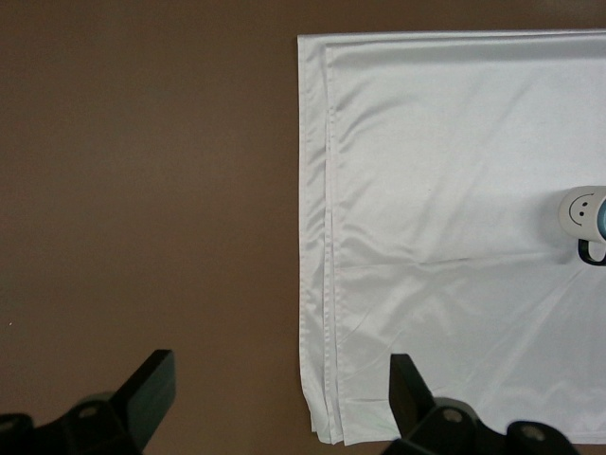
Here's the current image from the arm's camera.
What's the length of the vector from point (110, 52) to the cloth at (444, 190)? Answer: ~0.581 metres
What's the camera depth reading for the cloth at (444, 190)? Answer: ~0.603 metres
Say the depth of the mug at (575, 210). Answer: ~0.566 metres
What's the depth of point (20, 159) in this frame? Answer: ~0.603 metres
